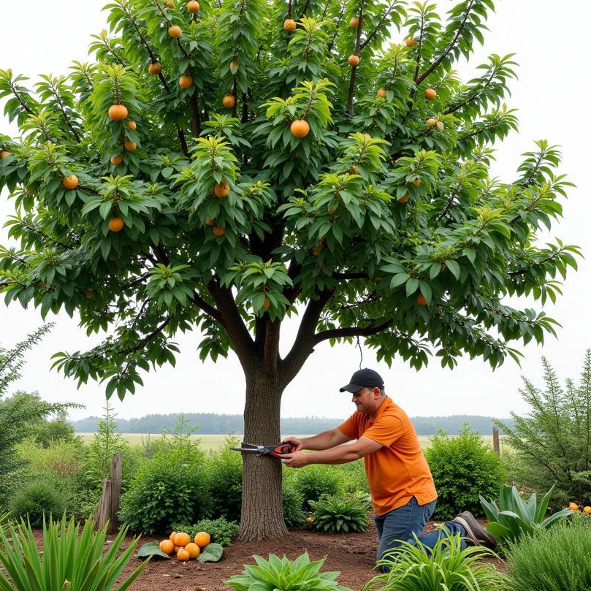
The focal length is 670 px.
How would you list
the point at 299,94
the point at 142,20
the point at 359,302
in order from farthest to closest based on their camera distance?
1. the point at 359,302
2. the point at 142,20
3. the point at 299,94

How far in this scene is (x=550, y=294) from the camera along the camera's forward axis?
6933 millimetres

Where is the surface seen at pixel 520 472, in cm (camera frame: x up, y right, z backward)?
(-246, 314, -958)

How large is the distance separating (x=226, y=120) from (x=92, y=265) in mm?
1715

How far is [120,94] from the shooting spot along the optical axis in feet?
17.6

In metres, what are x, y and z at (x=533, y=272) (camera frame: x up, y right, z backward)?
(0.22, 2.32, -6.65)

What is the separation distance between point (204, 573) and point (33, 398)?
5.99 metres

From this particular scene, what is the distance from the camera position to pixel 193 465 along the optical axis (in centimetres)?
770

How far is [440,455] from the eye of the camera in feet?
28.5

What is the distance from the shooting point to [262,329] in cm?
731

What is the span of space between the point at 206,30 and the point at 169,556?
16.0 ft

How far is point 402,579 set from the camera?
14.1 ft

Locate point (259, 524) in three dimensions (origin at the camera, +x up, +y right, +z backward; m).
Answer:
(-2.24, -0.35, -6.64)

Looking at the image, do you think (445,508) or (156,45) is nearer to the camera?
(156,45)

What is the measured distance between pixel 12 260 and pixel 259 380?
9.19 ft

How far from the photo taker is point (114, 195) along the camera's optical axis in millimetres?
5087

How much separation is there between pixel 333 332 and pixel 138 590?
322 centimetres

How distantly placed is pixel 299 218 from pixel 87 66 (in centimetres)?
321

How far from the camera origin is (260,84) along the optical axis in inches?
264

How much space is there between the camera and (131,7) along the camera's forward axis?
608 cm

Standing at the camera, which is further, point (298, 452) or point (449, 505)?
point (449, 505)

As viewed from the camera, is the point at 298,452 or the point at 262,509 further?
the point at 262,509

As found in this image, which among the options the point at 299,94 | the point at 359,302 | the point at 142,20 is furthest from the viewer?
the point at 359,302
